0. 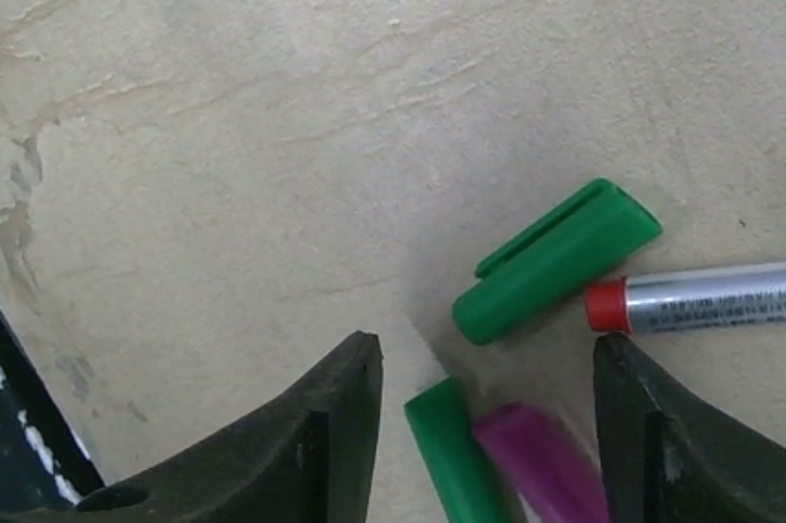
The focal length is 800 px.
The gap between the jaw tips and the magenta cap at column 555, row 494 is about 3.1 centimetres.
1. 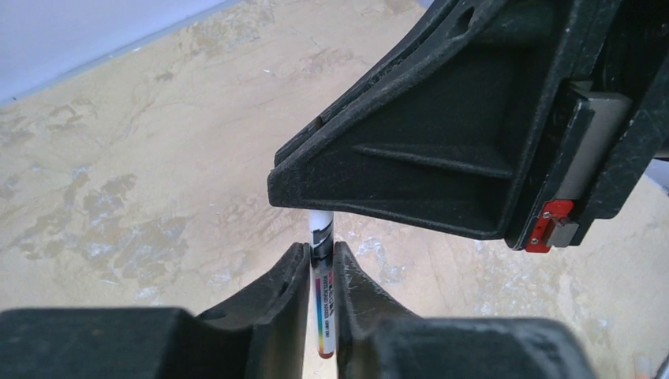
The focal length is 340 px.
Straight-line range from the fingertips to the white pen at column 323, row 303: 2.8 centimetres.
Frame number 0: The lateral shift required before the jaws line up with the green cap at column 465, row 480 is 0.4 centimetres to the left.
